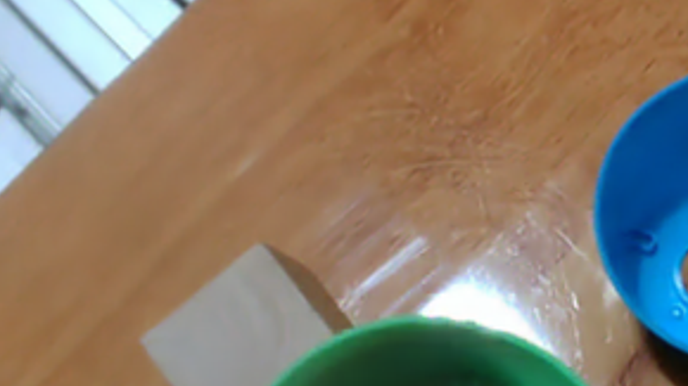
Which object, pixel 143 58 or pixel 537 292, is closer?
pixel 537 292

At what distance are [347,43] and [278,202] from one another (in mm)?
63

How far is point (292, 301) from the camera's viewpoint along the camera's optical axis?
31.8 centimetres

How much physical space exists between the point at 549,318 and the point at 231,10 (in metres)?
0.164

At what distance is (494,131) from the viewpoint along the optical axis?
370 mm

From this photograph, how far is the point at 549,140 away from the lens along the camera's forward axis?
36.4 cm

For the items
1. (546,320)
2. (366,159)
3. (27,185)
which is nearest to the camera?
(546,320)

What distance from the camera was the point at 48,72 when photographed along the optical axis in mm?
418

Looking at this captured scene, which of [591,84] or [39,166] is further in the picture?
[39,166]

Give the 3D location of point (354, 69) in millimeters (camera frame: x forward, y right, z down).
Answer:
(387, 4, -44)

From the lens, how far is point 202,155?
393 mm

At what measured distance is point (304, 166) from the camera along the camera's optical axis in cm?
38.3

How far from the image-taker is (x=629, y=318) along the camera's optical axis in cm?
34.4

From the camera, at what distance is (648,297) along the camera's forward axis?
13.31 inches

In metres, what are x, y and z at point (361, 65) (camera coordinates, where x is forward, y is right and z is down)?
(0.387, 0.007, -0.046)

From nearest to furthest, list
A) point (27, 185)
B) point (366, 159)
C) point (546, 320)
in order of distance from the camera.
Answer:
point (546, 320), point (366, 159), point (27, 185)

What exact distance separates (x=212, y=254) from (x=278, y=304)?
0.070 metres

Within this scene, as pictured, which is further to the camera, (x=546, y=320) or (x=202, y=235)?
(x=202, y=235)

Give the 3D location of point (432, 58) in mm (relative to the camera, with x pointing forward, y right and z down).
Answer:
(381, 32, -48)

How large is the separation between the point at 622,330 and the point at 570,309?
0.72 inches

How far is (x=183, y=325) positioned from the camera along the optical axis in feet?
1.063

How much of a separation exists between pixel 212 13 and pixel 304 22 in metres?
0.036

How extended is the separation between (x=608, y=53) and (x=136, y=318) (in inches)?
7.45
